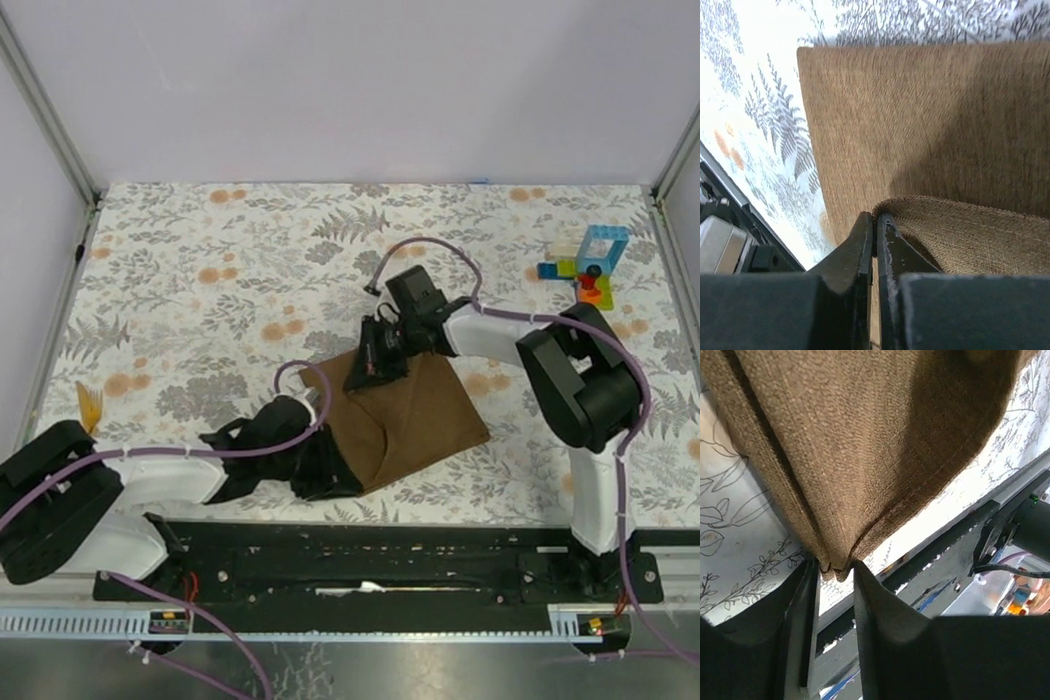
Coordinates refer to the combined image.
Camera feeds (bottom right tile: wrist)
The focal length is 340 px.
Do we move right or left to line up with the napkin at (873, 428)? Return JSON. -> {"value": "right"}
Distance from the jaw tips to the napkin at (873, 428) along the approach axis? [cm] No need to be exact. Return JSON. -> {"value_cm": 3}
